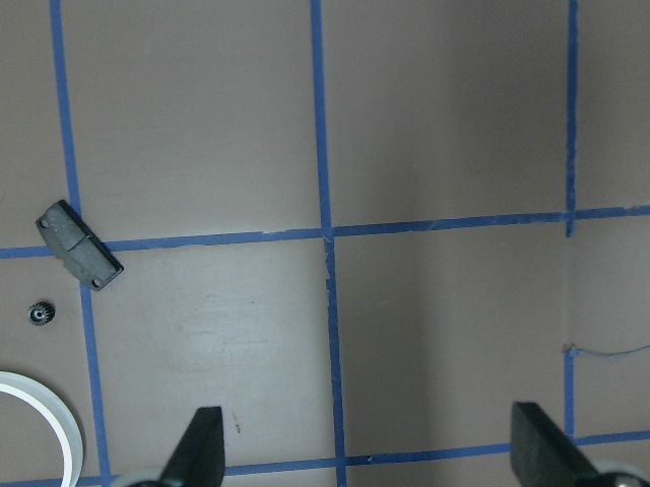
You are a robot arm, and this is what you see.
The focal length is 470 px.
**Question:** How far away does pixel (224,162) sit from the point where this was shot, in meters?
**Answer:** Roughly 0.453 m

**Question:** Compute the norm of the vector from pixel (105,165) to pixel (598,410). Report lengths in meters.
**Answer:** Roughly 0.558 m

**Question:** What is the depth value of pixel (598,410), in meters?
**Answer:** Roughly 0.493 m

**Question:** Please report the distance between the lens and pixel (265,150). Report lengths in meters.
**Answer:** Roughly 0.453 m

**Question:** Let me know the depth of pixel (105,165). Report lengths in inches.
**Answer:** Roughly 17.7 in

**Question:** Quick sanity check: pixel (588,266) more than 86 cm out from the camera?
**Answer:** No

